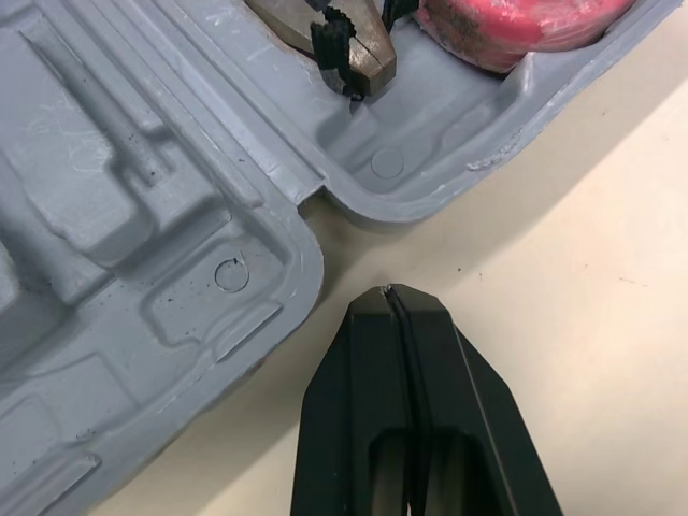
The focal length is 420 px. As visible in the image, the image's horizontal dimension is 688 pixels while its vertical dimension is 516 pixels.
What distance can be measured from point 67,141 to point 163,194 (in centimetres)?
2.6

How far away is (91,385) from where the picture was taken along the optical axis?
0.091 metres

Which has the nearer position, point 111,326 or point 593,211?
point 111,326

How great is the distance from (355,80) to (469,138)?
32 millimetres

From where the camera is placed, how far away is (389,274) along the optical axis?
0.360 ft

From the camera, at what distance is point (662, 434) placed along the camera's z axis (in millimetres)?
99

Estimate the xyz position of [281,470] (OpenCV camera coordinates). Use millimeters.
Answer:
(-15, 49, 97)

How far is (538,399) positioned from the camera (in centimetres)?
10.2

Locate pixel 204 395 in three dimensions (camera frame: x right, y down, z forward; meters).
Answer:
(-0.027, 0.026, 0.081)

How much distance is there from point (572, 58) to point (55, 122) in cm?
12.7

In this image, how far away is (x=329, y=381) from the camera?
0.069 meters

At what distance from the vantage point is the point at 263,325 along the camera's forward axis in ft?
0.280

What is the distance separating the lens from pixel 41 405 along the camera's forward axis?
9.1 centimetres

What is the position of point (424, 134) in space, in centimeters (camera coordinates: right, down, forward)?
(2.0, -3.2, 10.8)

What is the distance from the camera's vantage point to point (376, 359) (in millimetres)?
69

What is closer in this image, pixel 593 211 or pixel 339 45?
pixel 339 45

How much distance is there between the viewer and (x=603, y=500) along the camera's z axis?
0.095 m

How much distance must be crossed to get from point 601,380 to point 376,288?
5.9 centimetres

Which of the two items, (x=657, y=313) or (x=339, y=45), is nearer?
(x=339, y=45)

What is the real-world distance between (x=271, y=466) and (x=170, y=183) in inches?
2.77

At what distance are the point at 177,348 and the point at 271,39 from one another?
80mm
